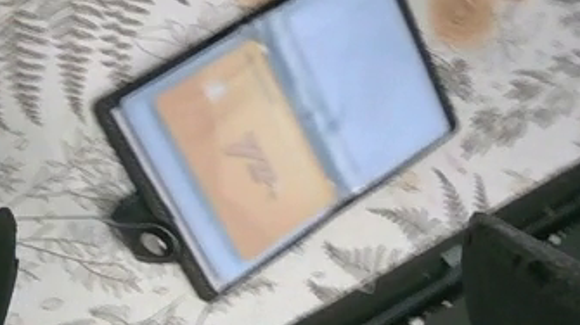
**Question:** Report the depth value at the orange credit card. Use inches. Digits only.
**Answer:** 12.8

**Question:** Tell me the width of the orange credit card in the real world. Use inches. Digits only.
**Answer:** 2.1

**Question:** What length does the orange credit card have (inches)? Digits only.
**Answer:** 3.4

